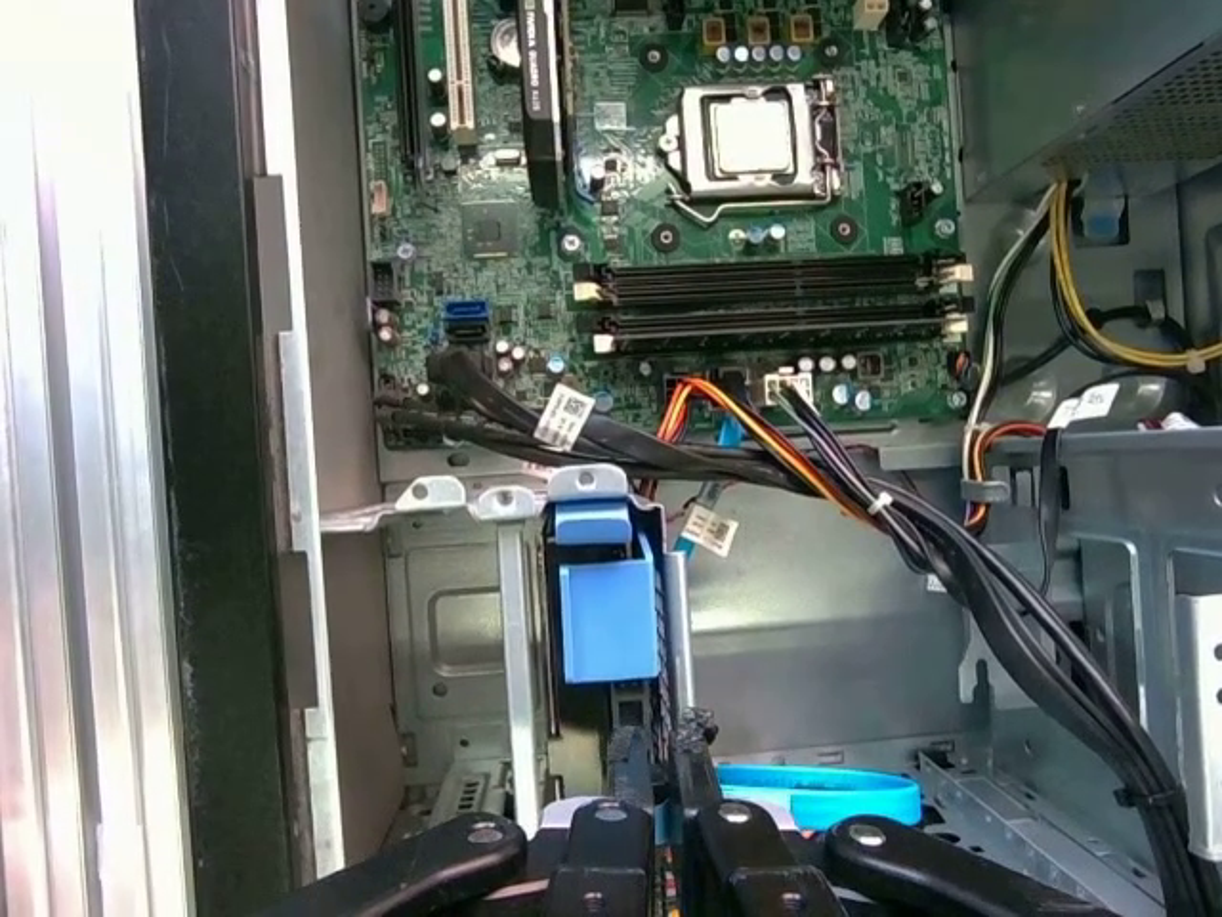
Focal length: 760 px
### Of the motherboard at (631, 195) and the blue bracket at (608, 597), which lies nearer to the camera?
the blue bracket

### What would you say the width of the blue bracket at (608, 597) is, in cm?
roughly 2.2 cm

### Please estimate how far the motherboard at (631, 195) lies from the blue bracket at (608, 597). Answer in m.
roughly 0.198 m

